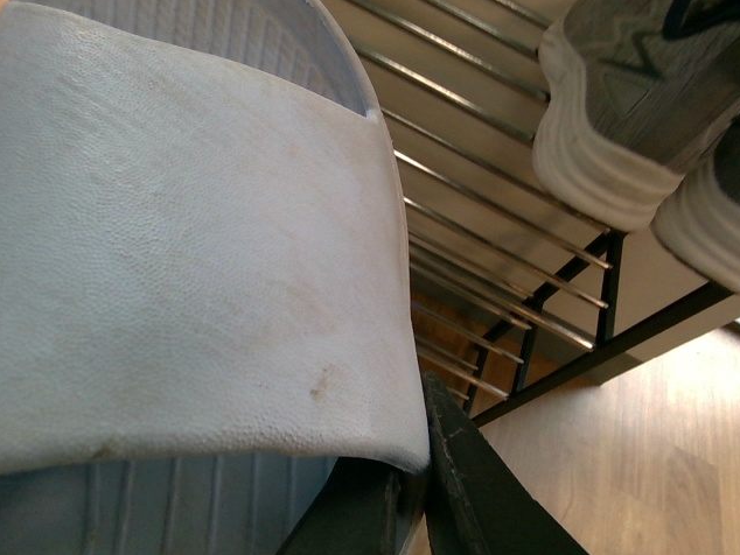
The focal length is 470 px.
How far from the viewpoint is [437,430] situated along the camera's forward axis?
7.5 centimetres

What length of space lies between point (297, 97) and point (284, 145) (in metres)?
0.014

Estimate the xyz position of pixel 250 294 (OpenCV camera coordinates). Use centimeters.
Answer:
(-1.6, 0.2, 6.2)

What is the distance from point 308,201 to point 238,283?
0.020 meters

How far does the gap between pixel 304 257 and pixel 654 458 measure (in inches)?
31.36

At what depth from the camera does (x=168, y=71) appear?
71 mm

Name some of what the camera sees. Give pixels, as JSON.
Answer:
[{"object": "shoe rack", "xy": [500, 231]}]

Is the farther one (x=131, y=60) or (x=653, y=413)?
(x=653, y=413)

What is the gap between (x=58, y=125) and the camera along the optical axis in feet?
0.202

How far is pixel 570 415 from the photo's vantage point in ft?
2.215

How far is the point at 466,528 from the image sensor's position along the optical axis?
60 mm

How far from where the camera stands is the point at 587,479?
2.094ft

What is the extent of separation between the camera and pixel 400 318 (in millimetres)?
84

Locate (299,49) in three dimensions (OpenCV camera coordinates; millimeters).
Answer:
(-18, -59, 119)

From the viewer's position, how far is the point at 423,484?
75mm

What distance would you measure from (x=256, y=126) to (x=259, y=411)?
45mm

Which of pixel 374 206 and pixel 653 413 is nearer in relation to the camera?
pixel 374 206

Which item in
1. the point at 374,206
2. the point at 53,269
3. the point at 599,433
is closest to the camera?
the point at 53,269
